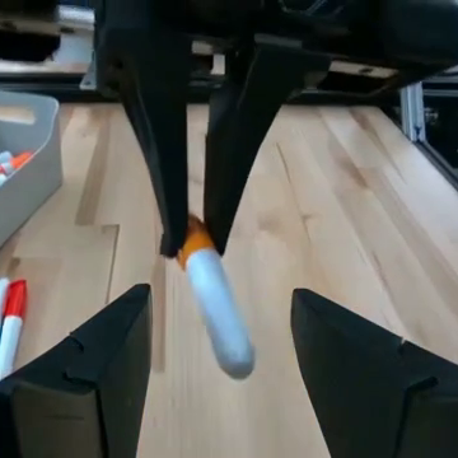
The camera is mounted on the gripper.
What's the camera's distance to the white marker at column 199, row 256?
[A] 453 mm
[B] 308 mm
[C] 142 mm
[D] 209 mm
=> C
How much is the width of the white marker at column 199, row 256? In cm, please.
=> 1.1 cm.
